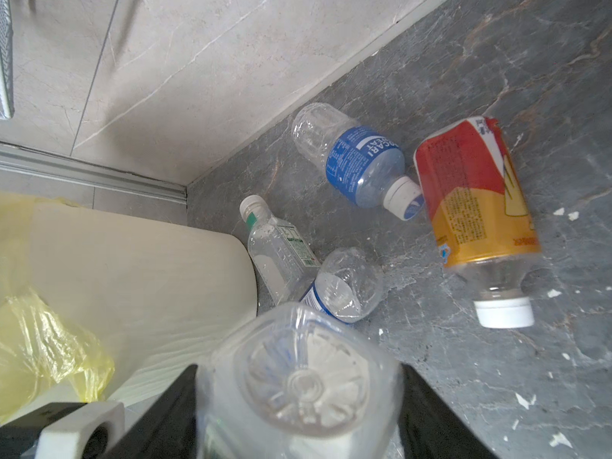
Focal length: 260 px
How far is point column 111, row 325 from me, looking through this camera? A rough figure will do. 0.25 metres
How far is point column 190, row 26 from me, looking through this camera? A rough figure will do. 0.29 metres
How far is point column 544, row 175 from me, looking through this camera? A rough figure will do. 0.19 metres
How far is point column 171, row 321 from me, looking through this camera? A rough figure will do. 0.30 metres
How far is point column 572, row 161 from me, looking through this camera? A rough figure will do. 0.19 metres
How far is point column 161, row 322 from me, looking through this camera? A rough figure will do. 0.29 metres
